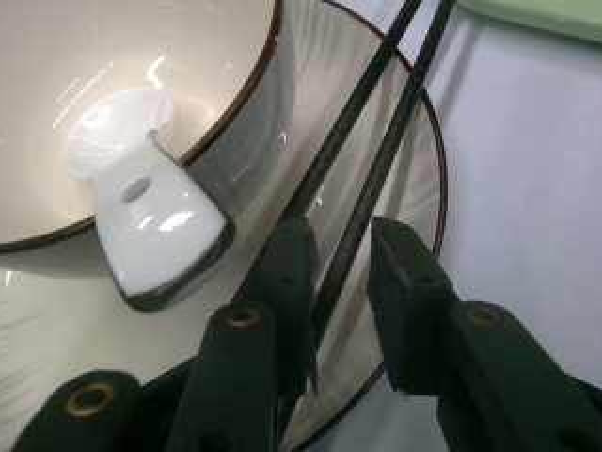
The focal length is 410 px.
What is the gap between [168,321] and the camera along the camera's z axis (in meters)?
0.141

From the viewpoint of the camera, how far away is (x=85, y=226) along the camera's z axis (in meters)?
0.079

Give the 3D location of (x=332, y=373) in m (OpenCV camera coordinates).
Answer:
(0.010, 0.045, 0.126)

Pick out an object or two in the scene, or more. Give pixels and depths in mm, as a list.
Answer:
- white spoon [149, 213]: 62 mm

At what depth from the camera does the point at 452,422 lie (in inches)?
2.57

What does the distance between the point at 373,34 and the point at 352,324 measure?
0.320 feet

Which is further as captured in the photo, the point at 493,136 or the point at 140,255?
the point at 493,136

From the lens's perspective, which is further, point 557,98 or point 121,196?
point 557,98

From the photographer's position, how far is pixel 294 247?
89 mm

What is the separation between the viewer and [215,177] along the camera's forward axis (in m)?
0.090

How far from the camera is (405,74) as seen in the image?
0.132 m

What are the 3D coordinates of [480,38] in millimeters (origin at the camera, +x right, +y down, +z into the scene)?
(74, -77, 168)

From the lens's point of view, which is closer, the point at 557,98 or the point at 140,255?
the point at 140,255

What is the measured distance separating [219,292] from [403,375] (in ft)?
0.272

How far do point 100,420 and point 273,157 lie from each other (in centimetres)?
8.0

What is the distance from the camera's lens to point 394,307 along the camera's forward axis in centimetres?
7.8

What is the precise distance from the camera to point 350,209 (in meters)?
0.142

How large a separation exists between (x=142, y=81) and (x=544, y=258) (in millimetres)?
152
